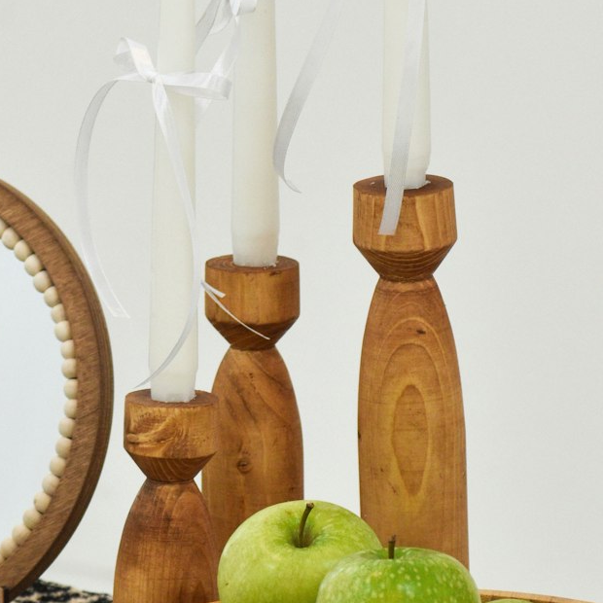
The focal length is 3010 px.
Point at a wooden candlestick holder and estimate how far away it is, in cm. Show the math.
Position in the image: (411, 374)
Opposite edges: (405, 195), (418, 544)
Size in pixels = √((418 - 405)² + (544 - 195)²) = 349 px
True size ≈ 16.2 cm
Distance from the camera = focal length × true size / size in pixels = 3010 × 16.2 / 349 = 139.7 cm
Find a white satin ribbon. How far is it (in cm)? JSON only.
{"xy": [336, 5], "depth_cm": 143.1}
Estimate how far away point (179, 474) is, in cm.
140.8
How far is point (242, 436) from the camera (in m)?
1.469
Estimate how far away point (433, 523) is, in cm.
139.8
